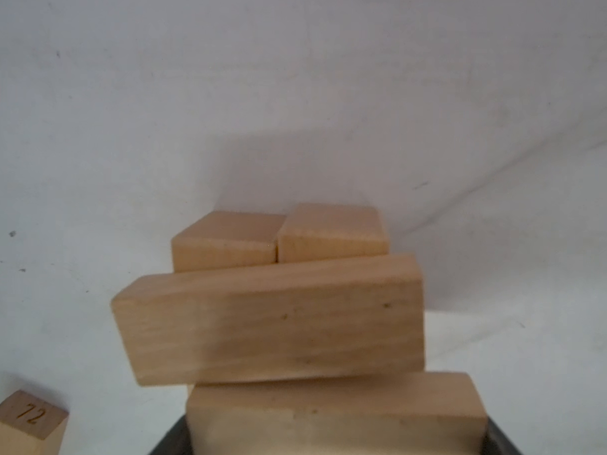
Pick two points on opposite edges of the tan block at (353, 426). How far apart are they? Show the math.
Real size: about 7.5 cm
Edges: (188, 422), (486, 431)
Size in the image = sqrt((486 - 188)^2 + (431 - 422)^2) = 298 px
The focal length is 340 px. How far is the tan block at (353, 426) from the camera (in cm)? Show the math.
Distance = focal length * real size / size in the image = 340 * 7.5 / 298 = 8.6 cm
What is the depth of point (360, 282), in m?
0.075
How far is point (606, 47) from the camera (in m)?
0.096
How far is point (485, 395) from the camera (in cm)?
13.5
